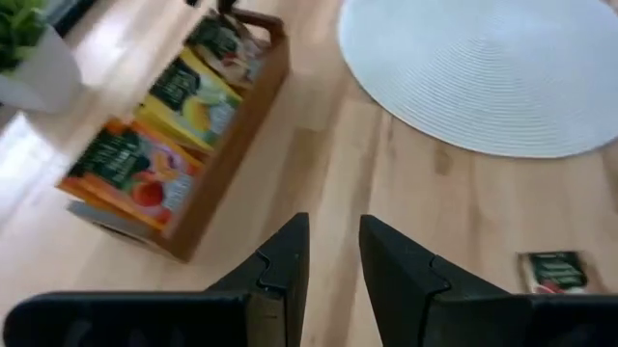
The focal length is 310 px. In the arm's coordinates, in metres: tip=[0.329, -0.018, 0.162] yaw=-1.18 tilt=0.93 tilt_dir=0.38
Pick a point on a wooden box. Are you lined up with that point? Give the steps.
Wooden box: at (177, 241)
Where the gripper would land, going straight down: (321, 313)
Offset right in the picture ≈ -0.109 m
Offset up in the picture ≈ 0.044 m
Picture right, in the arm's axes = (cos(yaw), sin(yaw)) = (cos(-1.18), sin(-1.18)) = (0.381, -0.925)
Picture up, in the arm's axes = (-sin(yaw), cos(yaw)) = (0.925, 0.381)
Move = offset right × picture right + offset up × picture up = -0.109 × (0.381, -0.925) + 0.044 × (0.925, 0.381) = (-0.001, 0.118) m
New position = tip + move = (0.329, -0.018) + (-0.001, 0.118) = (0.328, 0.100) m
Distance to move = √((-0.001)² + 0.118²) = 0.118 m
Lined up (within 0.02 m)? 0.118 ≥ 0.02, so no
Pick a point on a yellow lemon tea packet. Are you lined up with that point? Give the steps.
Yellow lemon tea packet: at (189, 105)
Where the gripper would land, going straight down: (321, 313)
Offset right in the picture ≈ -0.111 m
Offset up in the picture ≈ 0.150 m
Picture right, in the arm's axes = (cos(yaw), sin(yaw)) = (cos(-1.18), sin(-1.18)) = (0.381, -0.925)
Picture up, in the arm's axes = (-sin(yaw), cos(yaw)) = (0.925, 0.381)
Move = offset right × picture right + offset up × picture up = -0.111 × (0.381, -0.925) + 0.150 × (0.925, 0.381) = (0.096, 0.160) m
New position = tip + move = (0.329, -0.018) + (0.096, 0.160) = (0.425, 0.142) m
Distance to move = √(0.096² + 0.160²) = 0.187 m
Lined up (within 0.02 m)? 0.187 ≥ 0.02, so no
